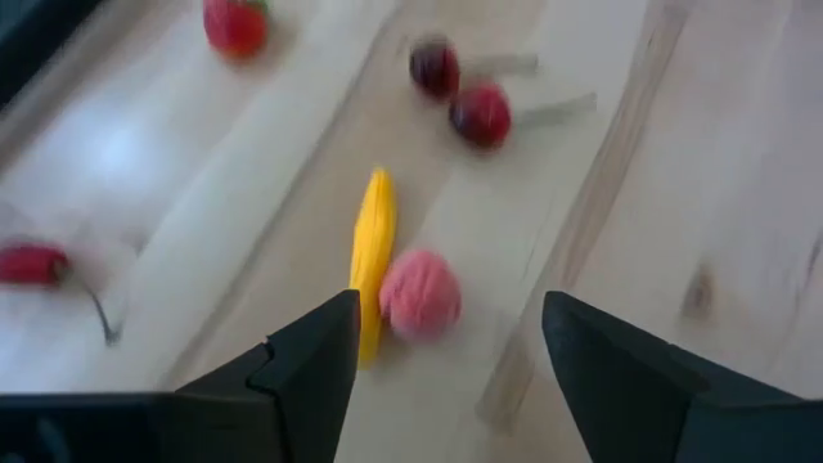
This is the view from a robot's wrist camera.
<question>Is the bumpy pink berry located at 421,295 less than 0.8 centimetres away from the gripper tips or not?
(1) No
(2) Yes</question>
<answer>1</answer>
